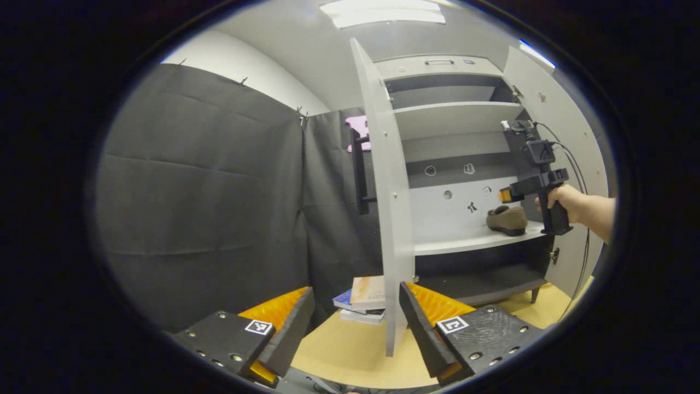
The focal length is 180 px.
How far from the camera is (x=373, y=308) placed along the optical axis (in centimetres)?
49.4

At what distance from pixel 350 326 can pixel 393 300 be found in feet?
1.485

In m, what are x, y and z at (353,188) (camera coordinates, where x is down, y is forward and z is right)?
(-0.073, 1.008, 0.003)

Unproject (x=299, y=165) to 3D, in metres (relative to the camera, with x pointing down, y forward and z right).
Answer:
(-0.257, 1.105, -0.353)

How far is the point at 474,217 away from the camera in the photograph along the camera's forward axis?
557 mm

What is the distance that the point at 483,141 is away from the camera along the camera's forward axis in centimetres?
54.7

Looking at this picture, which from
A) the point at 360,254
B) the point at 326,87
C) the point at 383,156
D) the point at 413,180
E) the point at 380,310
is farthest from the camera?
the point at 326,87

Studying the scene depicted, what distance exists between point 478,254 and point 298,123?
4.683ft

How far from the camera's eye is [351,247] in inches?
37.95

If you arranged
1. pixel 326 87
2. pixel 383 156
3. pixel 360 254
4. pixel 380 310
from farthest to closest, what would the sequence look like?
1. pixel 326 87
2. pixel 360 254
3. pixel 380 310
4. pixel 383 156

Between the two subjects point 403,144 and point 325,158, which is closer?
point 403,144

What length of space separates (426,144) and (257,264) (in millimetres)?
1002

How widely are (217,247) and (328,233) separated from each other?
0.621 meters

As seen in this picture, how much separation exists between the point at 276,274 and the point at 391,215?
870mm

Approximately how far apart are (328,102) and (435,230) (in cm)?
279.1

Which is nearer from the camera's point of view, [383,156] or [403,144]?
[383,156]

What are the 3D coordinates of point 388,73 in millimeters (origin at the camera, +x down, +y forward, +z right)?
(-491, 442, 122)

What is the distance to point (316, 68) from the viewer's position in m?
1.655

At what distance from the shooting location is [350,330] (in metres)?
0.433

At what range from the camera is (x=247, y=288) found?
633 millimetres

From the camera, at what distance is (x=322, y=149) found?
109.7cm

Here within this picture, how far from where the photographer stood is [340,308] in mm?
592

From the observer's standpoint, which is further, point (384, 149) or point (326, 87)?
point (326, 87)
